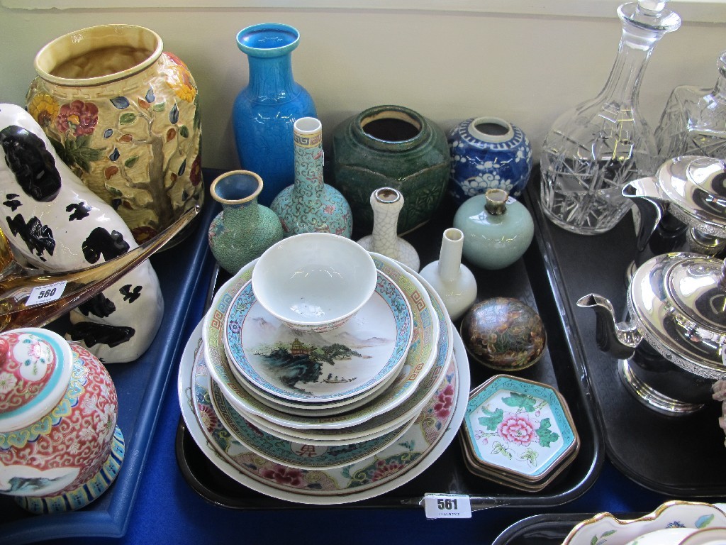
Compute the real length of the turquoise glazed vase seen at (269, 106).
22.3 cm
Let's figure out how wide the floral relief pottery vase seen at (122, 120) is.
23.8 cm
The black plastic tray seen at (452, 460) — how wide is it in reality?
41.4 cm
Grasp planning: width of the turquoise glazed vase seen at (269, 106)?
9.8 cm
Can I get the width of the famille rose plate seen at (338, 478)?
25.5 cm
